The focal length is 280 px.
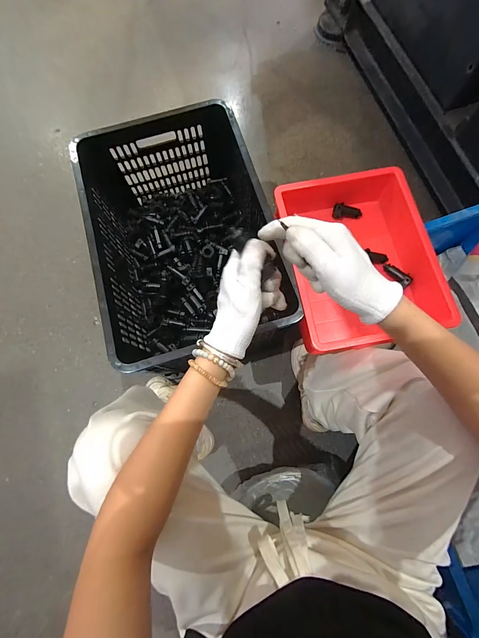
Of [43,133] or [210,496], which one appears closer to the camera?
[210,496]

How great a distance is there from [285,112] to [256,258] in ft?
3.393

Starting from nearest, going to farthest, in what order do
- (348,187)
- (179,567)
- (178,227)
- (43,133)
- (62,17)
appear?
(179,567) < (348,187) < (178,227) < (43,133) < (62,17)

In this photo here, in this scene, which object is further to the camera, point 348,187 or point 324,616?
point 348,187

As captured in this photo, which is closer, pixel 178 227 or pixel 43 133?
pixel 178 227

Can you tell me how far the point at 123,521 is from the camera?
0.801ft

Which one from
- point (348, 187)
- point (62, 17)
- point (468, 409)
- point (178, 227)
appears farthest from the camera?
point (62, 17)

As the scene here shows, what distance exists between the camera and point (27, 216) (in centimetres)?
91.2

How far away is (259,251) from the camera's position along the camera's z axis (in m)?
0.279

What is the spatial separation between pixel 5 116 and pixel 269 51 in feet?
3.331

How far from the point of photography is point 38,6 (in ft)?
3.934

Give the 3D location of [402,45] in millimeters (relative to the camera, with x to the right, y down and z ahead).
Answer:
(493, -827, 850)

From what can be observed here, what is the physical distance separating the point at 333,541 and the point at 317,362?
1.023 feet

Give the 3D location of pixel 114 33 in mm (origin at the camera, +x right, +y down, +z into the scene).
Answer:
(-499, -1138, 1119)

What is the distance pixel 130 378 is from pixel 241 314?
0.620m

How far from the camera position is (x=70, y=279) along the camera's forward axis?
2.798 ft

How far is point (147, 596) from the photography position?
244 mm

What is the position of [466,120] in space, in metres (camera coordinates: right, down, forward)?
(0.600, -0.526, 0.745)

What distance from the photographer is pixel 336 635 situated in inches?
13.76

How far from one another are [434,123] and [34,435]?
143.2cm

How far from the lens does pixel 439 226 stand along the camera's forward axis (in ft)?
2.154

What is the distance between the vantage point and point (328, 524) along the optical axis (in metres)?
0.430

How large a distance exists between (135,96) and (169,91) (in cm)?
12.9
